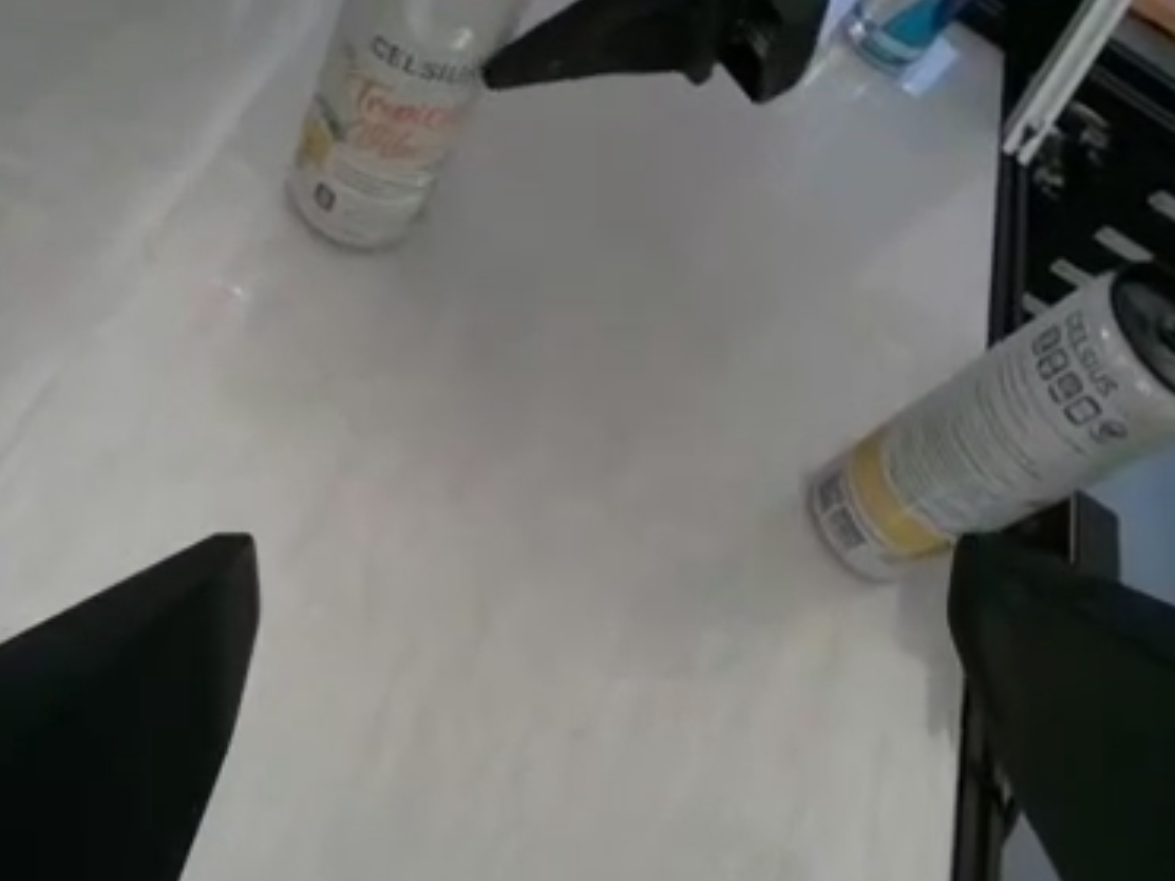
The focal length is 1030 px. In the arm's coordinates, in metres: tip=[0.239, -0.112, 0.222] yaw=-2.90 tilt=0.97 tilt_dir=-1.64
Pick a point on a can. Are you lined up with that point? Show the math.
Can: pixel (1116, 375)
Spot straight below the gripper: (203, 857)
Gap right in the image ≈ 0.226 m
Gap up in the image ≈ 0.129 m
Image right, in the arm's axes = (cos(yaw), sin(yaw)) = (cos(-2.90), sin(-2.90)) = (-0.971, -0.239)
Image up, in the arm's axes = (-sin(yaw), cos(yaw)) = (0.239, -0.971)
Move = gap right × image right + gap up × image up = 0.226 × (-0.971, -0.239) + 0.129 × (0.239, -0.971) = (-0.189, -0.179) m
New position = tip + move = (0.239, -0.112) + (-0.189, -0.179) = (0.050, -0.291) m
Length of the move = √((-0.189)² + (-0.179)²) = 0.260 m
Lined up (within 0.02 m)? 0.260 ≥ 0.02, so no
